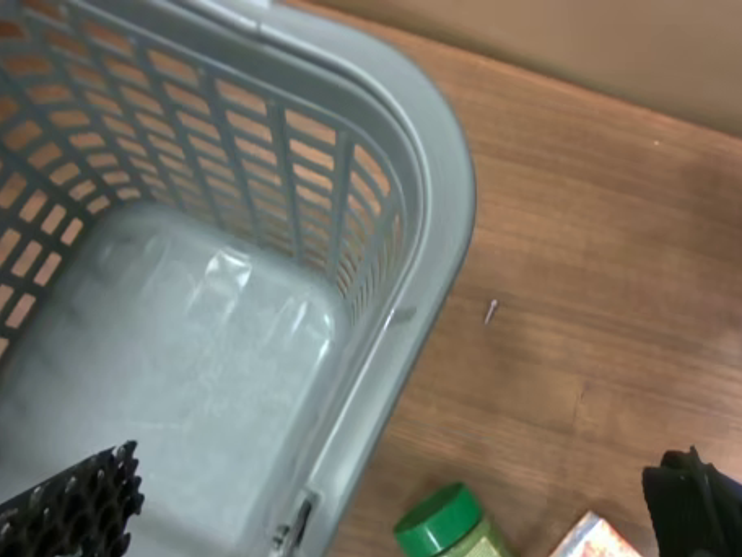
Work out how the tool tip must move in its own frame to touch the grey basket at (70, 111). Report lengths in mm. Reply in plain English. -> Travel 201mm to the left, 31mm up and 273mm forward.
